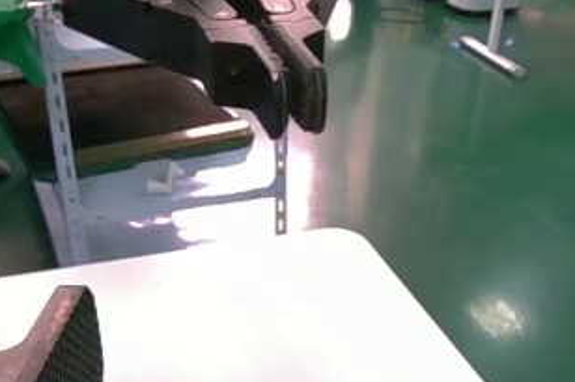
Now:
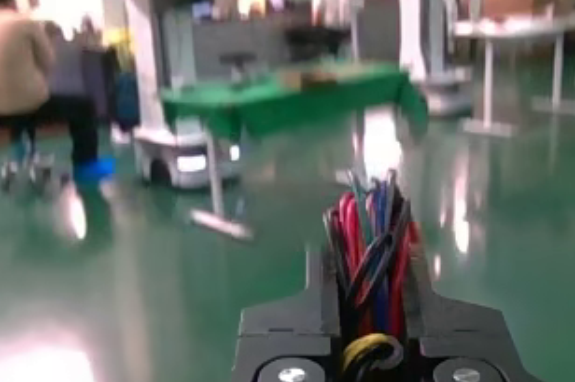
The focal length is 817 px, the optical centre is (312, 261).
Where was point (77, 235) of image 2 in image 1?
[339, 36]
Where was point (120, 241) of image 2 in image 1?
[376, 51]
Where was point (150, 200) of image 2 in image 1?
[420, 16]
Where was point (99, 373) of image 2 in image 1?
[353, 169]
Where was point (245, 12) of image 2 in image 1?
out of view
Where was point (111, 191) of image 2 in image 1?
out of view
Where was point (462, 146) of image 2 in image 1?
out of view
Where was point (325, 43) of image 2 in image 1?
out of view
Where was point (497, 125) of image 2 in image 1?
out of view
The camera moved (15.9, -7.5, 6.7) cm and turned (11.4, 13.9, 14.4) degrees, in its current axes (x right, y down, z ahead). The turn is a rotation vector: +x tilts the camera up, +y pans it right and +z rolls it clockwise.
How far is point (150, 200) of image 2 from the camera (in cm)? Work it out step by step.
Same point in image 1: (420, 16)
Lens distortion: small
Without the rotation = (420, 16) rotated by (-11.4, -13.9, -14.4) degrees = (180, 190)
Shift in x = 180 - 150 = 30 px
Pixels from centre = 180 - 312 = -132 px
Depth = (focal length * move right - pixels from centre * move ahead) / shift = (817 * 15.9 - (-132) * 6.7) / 30 = (12990.3 - (-884.4)) / 30 = 13874.7 / 30 = 462.5 cm
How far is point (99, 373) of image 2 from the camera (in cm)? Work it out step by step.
Same point in image 1: (353, 169)
Lens distortion: small
Without the rotation = (353, 169) rotated by (-11.4, -13.9, -14.4) degrees = (150, 349)
Shift in x = 150 - 99 = 51 px
Pixels from centre = 150 - 312 = -162 px
Depth = (focal length * move right - pixels from centre * move ahead) / shift = (817 * 15.9 - (-162) * 6.7) / 51 = (12990.3 - (-1085.4)) / 51 = 14075.7 / 51 = 276.0 cm
